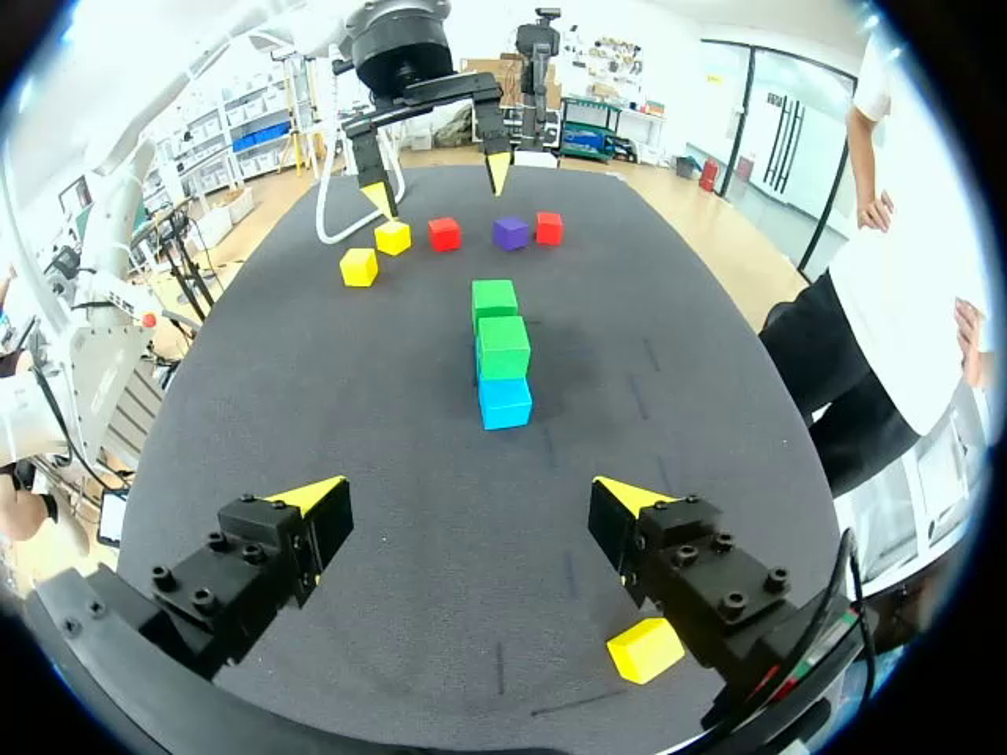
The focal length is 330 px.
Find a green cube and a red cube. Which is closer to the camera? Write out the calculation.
Green cube: pixel (505, 349), depth ≈ 20.1 cm
Red cube: pixel (446, 232), depth ≈ 36.1 cm
Comparison: 20.1 < 36.1
Closer: green cube
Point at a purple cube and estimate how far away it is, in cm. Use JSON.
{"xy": [512, 235], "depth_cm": 36.4}
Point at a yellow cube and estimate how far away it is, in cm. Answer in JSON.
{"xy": [357, 266], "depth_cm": 31.7}
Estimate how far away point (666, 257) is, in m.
0.390
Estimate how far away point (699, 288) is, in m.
0.349
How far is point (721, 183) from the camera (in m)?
2.842
